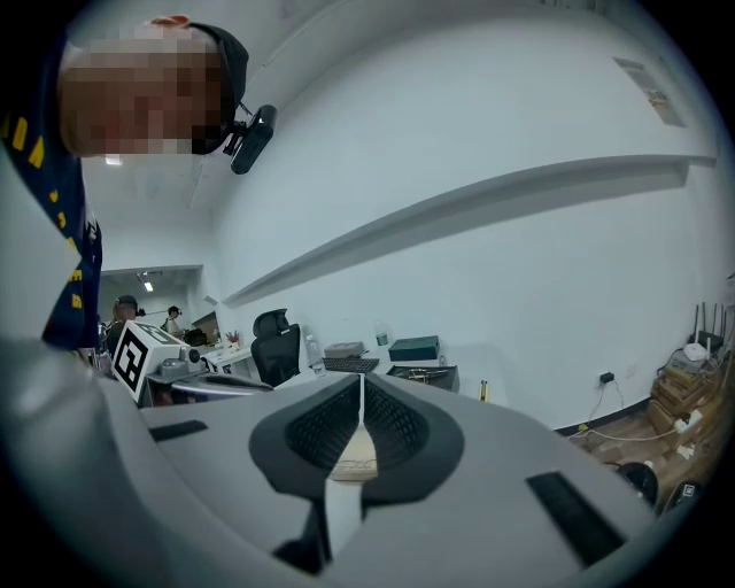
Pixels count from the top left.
distance from camera to the point at <410, 179> (meters) ... 0.72
camera-to-black office chair at <276, 343> distance (meters) ... 1.11
larger camera distance the point at <213, 340> or the point at <337, 262> ... point at <213, 340>
the point at <204, 276> farther than the point at <292, 356> by (meters) ... 0.88
shallower of the point at <229, 291> and the point at <441, 152> ... point at <441, 152>
point-to-point distance the black office chair at <276, 343>–the point at <292, 356> (meters) ... 0.22
